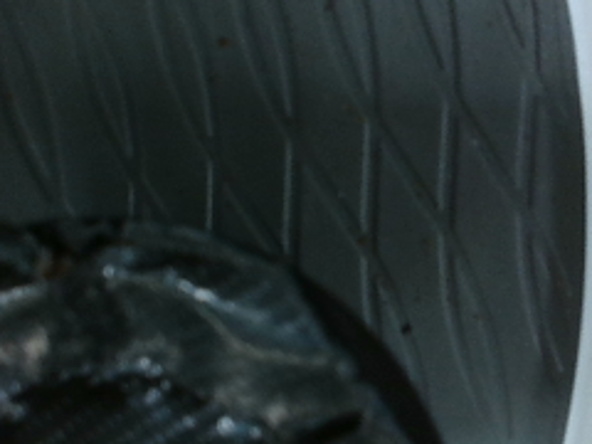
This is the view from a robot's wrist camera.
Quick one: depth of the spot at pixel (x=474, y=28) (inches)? 3.6 inches
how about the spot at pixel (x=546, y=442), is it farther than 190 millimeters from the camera No
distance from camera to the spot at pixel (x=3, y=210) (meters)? 0.092 meters
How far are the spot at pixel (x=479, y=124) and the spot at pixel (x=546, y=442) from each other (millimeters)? 41 millimeters
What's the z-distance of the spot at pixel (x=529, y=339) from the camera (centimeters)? 9.5 centimeters
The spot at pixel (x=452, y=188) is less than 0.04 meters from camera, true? No
